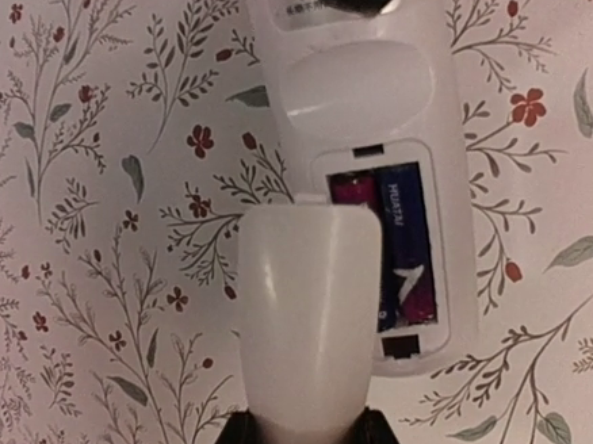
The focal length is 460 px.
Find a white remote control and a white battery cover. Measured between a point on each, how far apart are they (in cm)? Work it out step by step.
White remote control: pixel (363, 95), depth ≈ 9.6 cm
White battery cover: pixel (306, 339), depth ≈ 8.2 cm
Offset across the image ≈ 4.9 cm
Depth offset = 9.6 − 8.2 = 1.4 cm
Total distance = √(offset across the image² + depth offset²) = √(4.9² + 1.4²) = 5.1 cm
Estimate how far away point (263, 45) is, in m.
0.099
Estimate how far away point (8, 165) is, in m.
0.297
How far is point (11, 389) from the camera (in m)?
0.325
